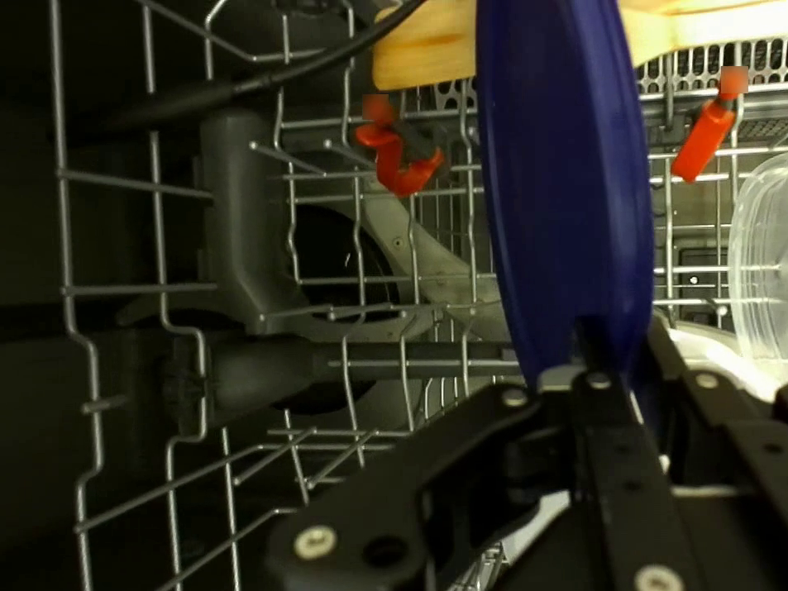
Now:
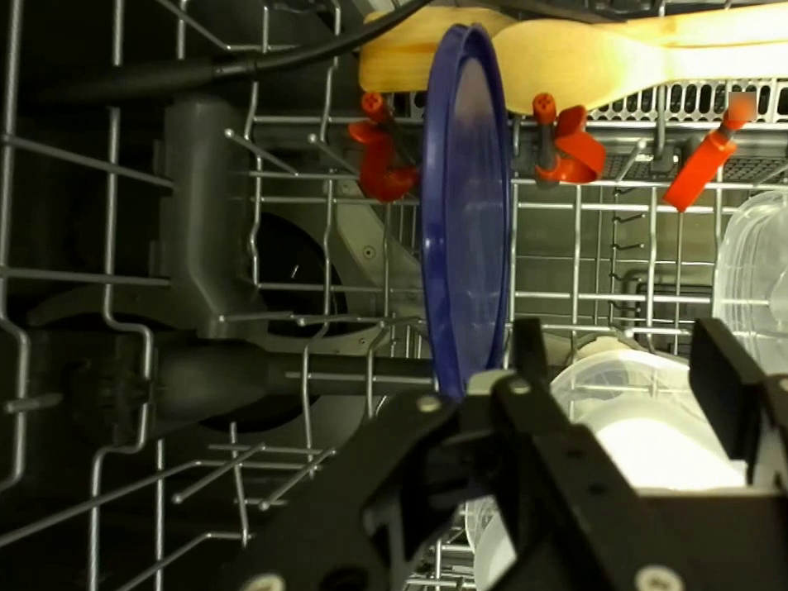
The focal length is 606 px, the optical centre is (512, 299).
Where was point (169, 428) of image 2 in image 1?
[228, 418]
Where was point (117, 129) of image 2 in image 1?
[157, 150]
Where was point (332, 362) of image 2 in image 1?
[370, 349]
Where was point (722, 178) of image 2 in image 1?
[737, 143]
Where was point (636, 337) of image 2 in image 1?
[659, 310]
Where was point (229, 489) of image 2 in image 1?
[289, 469]
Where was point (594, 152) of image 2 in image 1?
hidden
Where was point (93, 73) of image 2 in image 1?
[130, 103]
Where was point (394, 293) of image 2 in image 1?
[423, 280]
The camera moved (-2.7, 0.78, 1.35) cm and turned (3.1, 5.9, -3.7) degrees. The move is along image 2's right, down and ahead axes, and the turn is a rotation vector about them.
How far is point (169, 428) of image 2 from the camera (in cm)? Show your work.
In image 1: (228, 418)
Lens distortion: small
With the camera's turn undone = (228, 418) rotated by (-3.1, -5.9, 3.7) degrees = (135, 438)
Disparity in x = 135 - 169 = -34 px
Pixels from centre = 135 - 512 = -377 px
Depth = (focal length · move right - pixels from centre · move ahead) / disparity = (606 · (-2.7) - (-377) · 1.35) / (-34) = (-1636.2 - (-508.95)) / (-34) = -1127.25 / (-34) = 33.2 cm
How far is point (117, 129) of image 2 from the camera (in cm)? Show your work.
In image 1: (157, 150)
Lens distortion: small
With the camera's turn undone = (157, 150) rotated by (-3.1, -5.9, 3.7) degrees = (83, 150)
Disparity in x = 83 - 117 = -34 px
Pixels from centre = 83 - 512 = -429 px
Depth = (focal length · move right - pixels from centre · move ahead) / disparity = (606 · (-2.7) - (-429) · 1.35) / (-34) = (-1636.2 - (-579.15)) / (-34) = -1057.05 / (-34) = 31.1 cm
